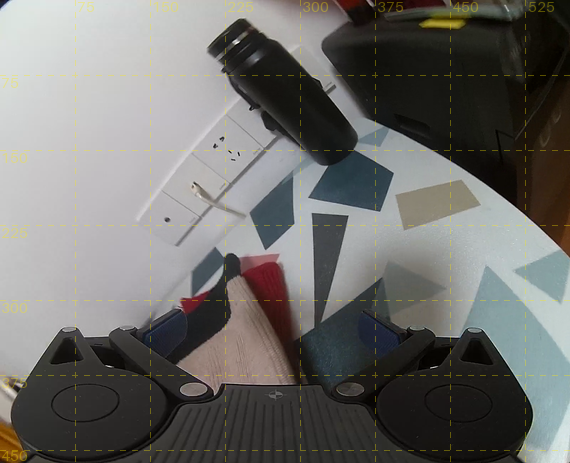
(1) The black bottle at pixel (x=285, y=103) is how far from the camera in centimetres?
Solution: around 30.9 cm
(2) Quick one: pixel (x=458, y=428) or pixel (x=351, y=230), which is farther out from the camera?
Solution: pixel (x=351, y=230)
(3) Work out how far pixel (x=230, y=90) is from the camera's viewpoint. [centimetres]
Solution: around 35.5 cm
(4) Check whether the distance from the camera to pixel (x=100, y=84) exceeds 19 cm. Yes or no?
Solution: yes
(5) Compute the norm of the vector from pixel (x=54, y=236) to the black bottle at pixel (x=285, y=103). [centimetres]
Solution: around 49.1 cm
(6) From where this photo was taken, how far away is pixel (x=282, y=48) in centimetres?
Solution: around 26.2 cm
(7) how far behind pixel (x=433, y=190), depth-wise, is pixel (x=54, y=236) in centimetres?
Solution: around 16.2 cm
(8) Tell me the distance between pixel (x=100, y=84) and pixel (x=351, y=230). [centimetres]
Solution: around 42.4 cm
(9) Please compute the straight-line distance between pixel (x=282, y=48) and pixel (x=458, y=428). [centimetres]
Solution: around 36.3 cm
